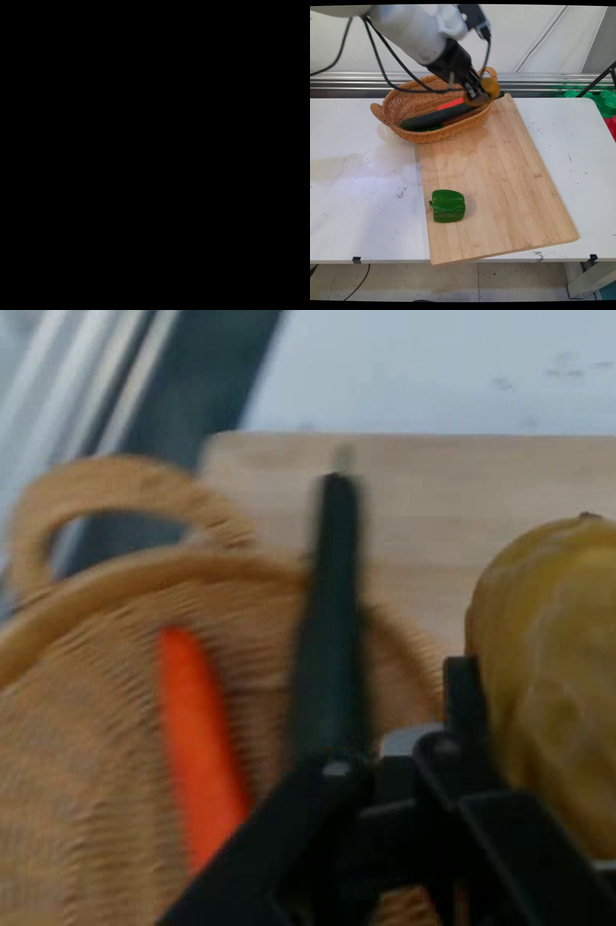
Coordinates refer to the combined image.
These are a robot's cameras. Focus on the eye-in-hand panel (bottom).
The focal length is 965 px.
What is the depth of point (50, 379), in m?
0.598
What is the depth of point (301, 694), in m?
0.351
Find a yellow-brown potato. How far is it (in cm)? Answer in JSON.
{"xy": [594, 677], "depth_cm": 15.4}
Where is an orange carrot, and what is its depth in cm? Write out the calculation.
Pixel: (197, 742)
Opposite edges: (167, 752), (231, 740)
Span in pixels = √((231 − 167)² + (752 − 740)²) = 65 px
Real span ≈ 2.7 cm
Depth = focal length × real span ÷ span in pixels = 965 × 2.7 ÷ 65 = 40.1 cm
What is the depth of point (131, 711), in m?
0.448
